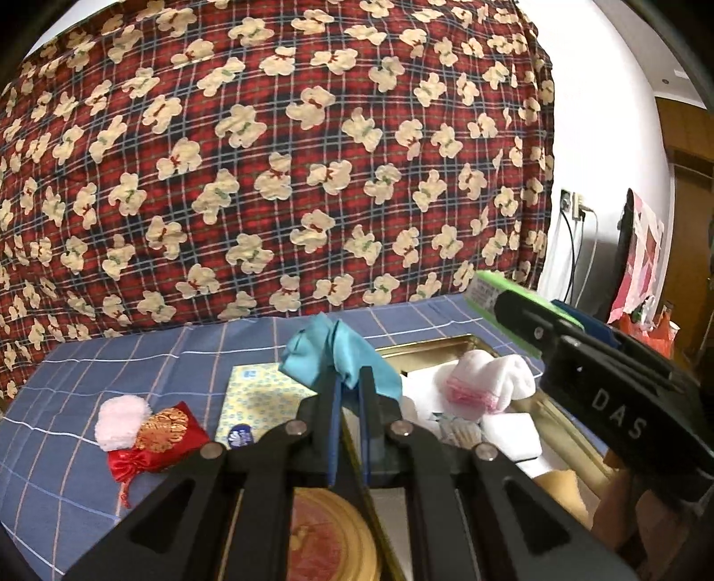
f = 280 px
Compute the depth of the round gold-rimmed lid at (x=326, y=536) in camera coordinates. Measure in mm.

116 millimetres.

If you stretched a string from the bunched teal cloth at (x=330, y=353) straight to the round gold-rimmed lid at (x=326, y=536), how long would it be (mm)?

113 millimetres.

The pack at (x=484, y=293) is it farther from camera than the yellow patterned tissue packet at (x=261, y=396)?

No.

